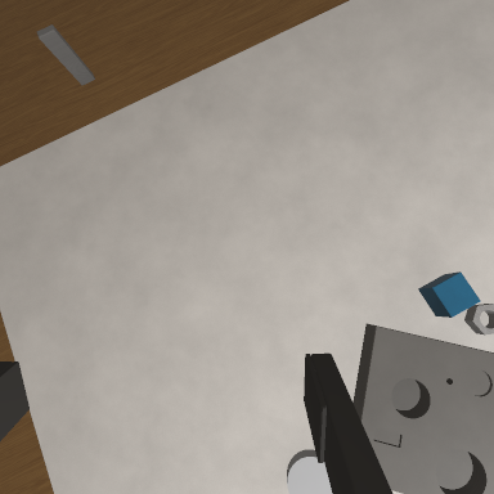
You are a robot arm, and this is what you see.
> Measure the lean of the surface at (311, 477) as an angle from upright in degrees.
90
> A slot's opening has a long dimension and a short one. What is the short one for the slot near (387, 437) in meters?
0.010
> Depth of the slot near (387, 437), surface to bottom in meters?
0.003
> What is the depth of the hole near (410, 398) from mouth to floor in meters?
0.019
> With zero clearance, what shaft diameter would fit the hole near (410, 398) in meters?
0.031
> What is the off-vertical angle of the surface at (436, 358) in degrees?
90
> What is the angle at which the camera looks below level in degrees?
78
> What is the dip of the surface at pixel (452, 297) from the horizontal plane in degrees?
0
